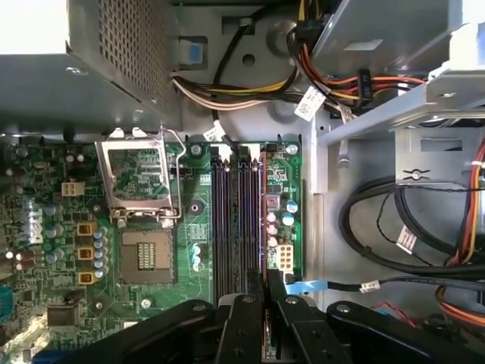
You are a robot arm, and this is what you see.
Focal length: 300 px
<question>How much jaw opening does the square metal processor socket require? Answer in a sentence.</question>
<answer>The square metal processor socket has a width of 3.9 centimetres.</answer>
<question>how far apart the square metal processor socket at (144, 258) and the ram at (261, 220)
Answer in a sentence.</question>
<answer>Between the square metal processor socket and the ram, the distance is 9.4 centimetres.</answer>
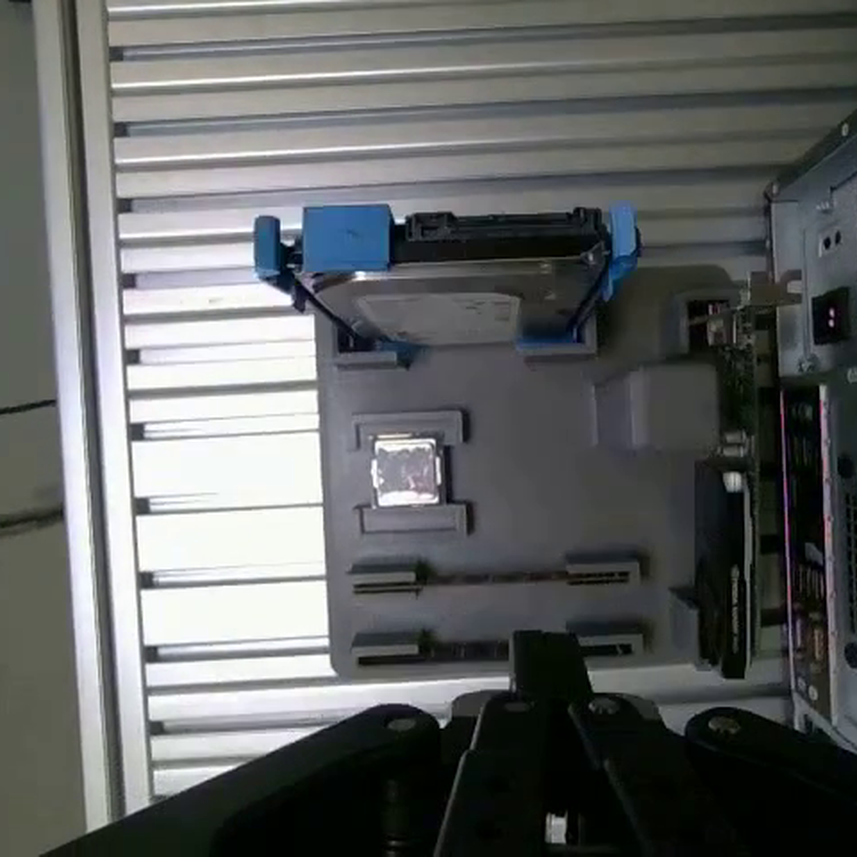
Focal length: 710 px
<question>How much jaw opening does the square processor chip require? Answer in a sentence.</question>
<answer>The square processor chip has a width of 3.5 centimetres.</answer>
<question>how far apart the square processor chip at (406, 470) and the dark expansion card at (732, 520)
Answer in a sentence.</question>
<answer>Between the square processor chip and the dark expansion card, the distance is 15.5 centimetres.</answer>
